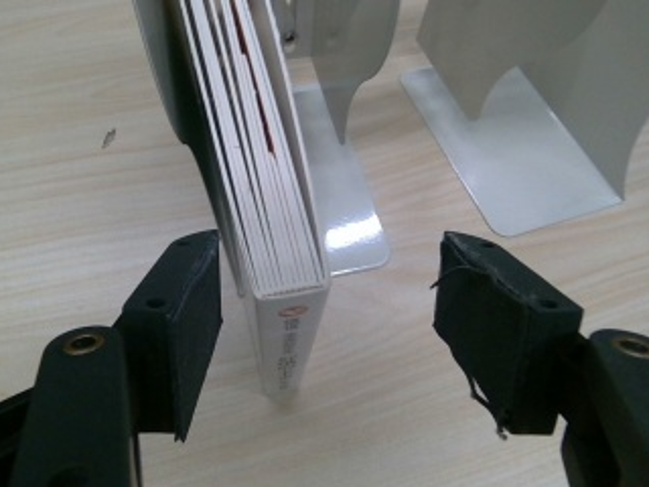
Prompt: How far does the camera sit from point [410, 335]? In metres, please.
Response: 0.221 m

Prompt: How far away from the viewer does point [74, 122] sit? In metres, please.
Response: 0.266 m

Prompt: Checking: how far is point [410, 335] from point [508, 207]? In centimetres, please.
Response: 10.0 cm

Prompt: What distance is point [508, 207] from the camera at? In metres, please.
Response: 0.262 m

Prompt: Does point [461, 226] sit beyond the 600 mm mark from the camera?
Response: no

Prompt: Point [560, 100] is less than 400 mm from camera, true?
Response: yes

